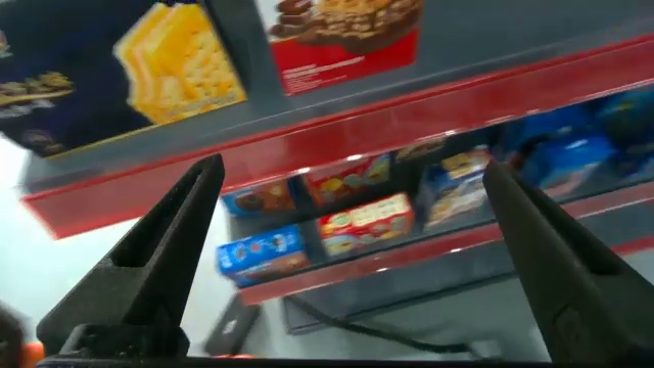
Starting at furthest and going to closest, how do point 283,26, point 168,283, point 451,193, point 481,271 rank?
point 481,271, point 451,193, point 283,26, point 168,283

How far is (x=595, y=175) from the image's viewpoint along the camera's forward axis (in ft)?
2.01

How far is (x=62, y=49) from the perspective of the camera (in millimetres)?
181

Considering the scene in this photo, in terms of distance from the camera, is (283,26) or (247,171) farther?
(247,171)

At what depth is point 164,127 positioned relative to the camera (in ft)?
0.79

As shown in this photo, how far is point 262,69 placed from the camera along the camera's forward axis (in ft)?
0.84

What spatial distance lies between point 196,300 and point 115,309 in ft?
3.73

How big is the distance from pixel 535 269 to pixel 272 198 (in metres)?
0.54

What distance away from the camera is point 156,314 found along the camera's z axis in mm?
80

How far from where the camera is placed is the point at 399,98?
0.23m

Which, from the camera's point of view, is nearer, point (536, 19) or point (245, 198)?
point (536, 19)

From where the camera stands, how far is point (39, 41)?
0.17m

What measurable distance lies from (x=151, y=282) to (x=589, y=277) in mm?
99

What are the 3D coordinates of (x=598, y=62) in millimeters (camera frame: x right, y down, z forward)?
(199, -92, 247)

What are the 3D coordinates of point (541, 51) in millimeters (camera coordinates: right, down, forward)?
(154, -98, 242)

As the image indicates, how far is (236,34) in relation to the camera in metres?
0.28

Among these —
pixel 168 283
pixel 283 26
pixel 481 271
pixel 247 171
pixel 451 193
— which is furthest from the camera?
pixel 481 271

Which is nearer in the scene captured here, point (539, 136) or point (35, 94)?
point (35, 94)

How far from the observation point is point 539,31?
0.820 feet

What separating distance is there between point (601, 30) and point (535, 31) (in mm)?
45

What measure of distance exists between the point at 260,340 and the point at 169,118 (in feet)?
2.94

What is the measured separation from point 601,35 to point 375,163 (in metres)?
0.35

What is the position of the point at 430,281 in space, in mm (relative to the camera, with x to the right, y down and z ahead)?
(290, 264, 950)
